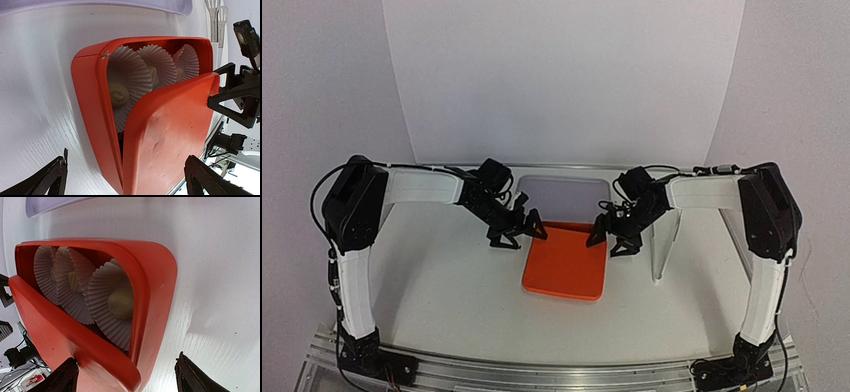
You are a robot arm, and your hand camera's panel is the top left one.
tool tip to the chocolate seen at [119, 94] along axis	6.3 centimeters.
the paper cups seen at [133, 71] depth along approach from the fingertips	7.0 centimeters.
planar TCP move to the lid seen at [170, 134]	Right: 3.8 centimeters / up: 1.1 centimeters.
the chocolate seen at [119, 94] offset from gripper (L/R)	Left: 0.7 centimeters.
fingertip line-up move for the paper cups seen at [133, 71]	Right: 0.8 centimeters / up: 5.1 centimeters.
